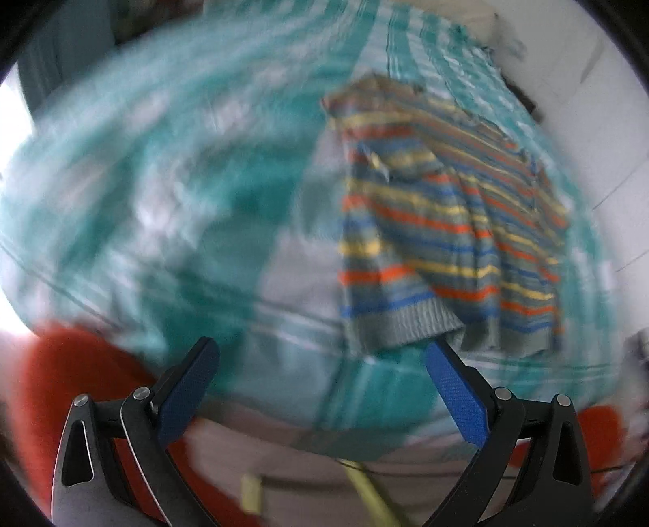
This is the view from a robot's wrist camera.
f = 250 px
[INFO] the small knitted sweater located at (450, 227) depth estimate: 0.251 meters
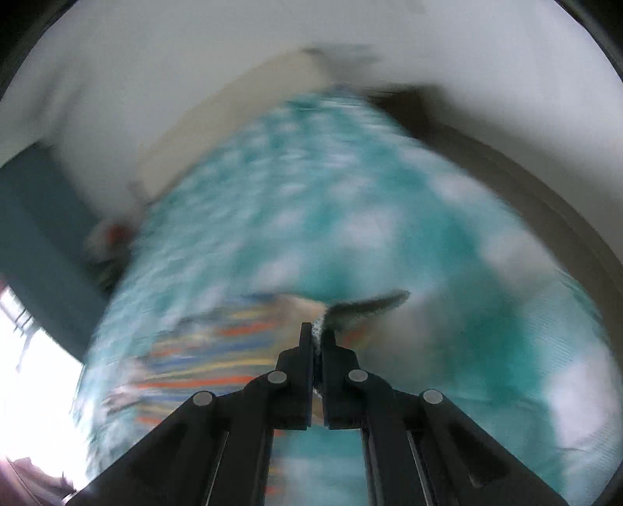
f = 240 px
[INFO] pixel (245, 259) depth estimate: 0.512 meters
